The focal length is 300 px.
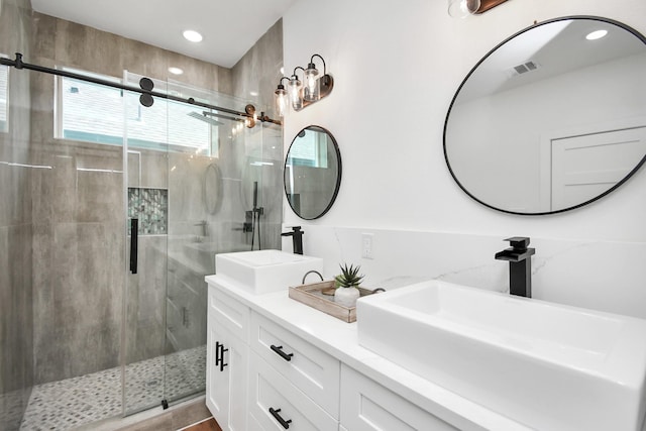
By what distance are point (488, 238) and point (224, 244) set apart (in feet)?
5.35

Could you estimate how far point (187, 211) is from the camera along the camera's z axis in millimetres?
1924

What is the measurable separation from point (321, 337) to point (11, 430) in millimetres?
1971

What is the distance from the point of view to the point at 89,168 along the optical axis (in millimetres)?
2256

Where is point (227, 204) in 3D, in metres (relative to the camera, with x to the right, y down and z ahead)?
(-0.66, -0.08, 2.06)

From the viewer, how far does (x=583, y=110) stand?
84 centimetres

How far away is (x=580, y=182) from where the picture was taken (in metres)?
0.84

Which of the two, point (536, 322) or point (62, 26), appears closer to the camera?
point (536, 322)

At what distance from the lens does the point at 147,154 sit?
2.08m

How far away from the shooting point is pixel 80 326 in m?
2.24

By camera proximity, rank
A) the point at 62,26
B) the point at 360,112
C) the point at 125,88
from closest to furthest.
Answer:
the point at 360,112, the point at 125,88, the point at 62,26

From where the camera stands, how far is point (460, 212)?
1.11m

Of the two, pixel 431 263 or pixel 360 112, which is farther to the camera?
pixel 360 112

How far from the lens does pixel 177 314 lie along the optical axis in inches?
76.0

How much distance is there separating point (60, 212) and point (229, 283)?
1.57 metres

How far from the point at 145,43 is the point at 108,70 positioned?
38 cm

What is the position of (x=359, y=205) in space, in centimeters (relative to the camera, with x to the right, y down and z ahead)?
(19, -5, 152)

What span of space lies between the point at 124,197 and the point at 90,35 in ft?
4.71

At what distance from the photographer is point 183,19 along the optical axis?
7.10 feet

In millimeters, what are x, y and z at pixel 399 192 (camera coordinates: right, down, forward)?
(341, -104, 1326)

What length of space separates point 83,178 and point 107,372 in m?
1.50

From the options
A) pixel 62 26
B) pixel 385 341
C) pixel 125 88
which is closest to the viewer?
pixel 385 341
